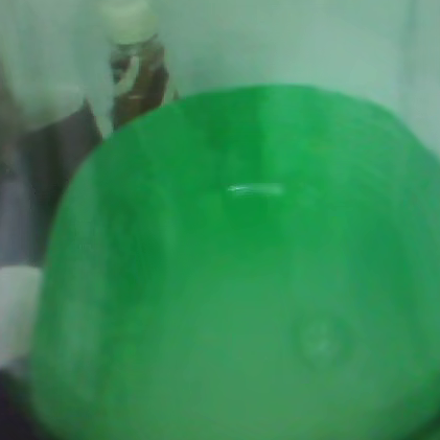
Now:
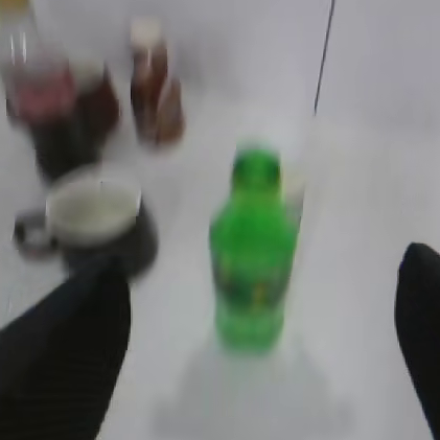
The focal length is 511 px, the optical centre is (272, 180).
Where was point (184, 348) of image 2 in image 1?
out of view
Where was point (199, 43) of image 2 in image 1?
[230, 76]
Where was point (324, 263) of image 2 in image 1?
out of view
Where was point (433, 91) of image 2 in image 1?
out of view
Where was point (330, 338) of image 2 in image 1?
out of view
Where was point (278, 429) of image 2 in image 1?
out of view
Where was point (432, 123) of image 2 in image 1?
out of view
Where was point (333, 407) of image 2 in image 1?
out of view
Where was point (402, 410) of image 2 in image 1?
out of view
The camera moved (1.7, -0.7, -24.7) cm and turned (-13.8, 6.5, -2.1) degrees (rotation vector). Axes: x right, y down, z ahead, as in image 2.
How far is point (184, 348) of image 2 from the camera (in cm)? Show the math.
Same point in image 1: out of view, so can't triangulate
Estimated depth ≈ 38.6 cm
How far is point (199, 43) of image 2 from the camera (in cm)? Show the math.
Same point in image 1: (230, 76)
Lens distortion: small
Without the rotation = (230, 76) rotated by (13.8, -6.5, 2.1) degrees = (171, -68)
Parallax in y = -68 − 43 = -111 px
Pixels from centre = -68 − 180 = -248 px
Depth = (focal length × move down − pixels from centre × move ahead) / parallax = (511 × (-0.7) − (-248) × (-24.7)) / (-111) = (-357.7 − 6125.6) / (-111) = -6483.3 / (-111) = 58.4 cm
